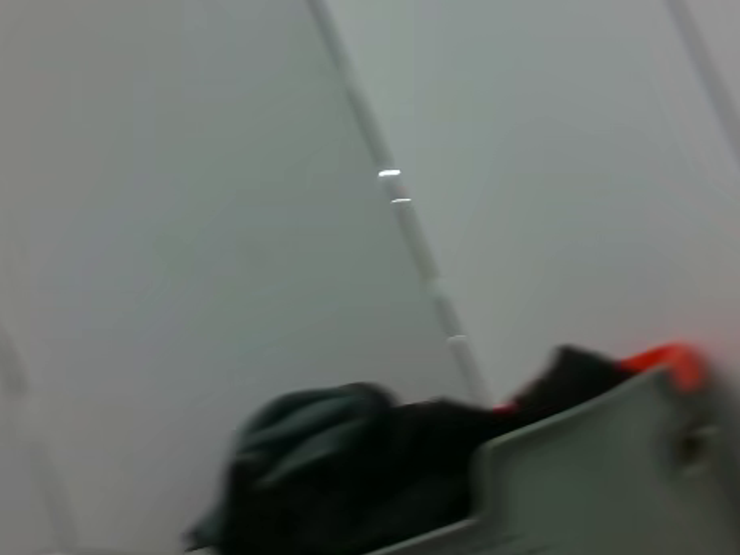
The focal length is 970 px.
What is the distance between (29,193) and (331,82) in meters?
0.327

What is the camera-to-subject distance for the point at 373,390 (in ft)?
2.437

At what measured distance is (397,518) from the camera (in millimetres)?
557

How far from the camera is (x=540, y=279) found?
86.8 centimetres

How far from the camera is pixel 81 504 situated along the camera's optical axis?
0.797 metres

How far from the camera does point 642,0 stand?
68.9 cm

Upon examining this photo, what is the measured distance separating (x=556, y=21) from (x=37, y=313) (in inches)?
19.26

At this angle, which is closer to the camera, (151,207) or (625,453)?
(625,453)

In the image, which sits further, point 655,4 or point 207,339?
point 207,339

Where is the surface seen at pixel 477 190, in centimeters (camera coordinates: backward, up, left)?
(-90.1, 8.1, -10.0)

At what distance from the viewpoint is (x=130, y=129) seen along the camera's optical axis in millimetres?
899

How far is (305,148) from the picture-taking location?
96.9cm

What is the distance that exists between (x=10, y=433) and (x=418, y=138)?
45.7cm

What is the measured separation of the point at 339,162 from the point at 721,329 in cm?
41.6

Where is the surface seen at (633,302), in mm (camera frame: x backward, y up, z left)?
(-785, -20, -210)

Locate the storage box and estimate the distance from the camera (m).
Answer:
[580,509], 0.540 m

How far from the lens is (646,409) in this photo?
1.982 feet

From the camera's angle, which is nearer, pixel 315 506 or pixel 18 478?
pixel 315 506
